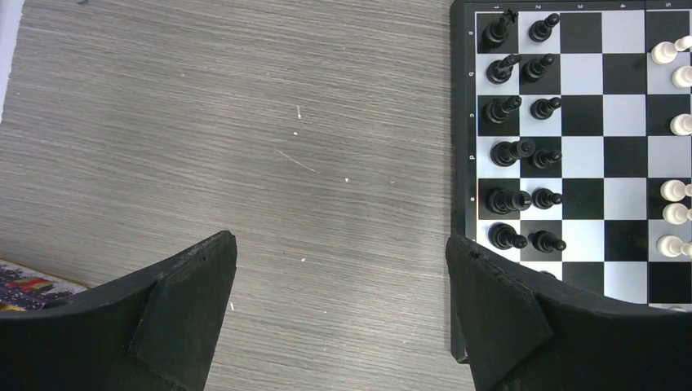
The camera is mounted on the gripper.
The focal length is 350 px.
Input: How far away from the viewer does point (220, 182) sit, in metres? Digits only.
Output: 0.286
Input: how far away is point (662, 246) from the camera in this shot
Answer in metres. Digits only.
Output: 0.259
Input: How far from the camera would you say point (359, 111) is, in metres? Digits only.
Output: 0.284
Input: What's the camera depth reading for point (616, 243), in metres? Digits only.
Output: 0.261
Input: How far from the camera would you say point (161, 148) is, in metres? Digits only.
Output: 0.287
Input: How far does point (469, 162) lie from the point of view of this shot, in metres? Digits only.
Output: 0.265
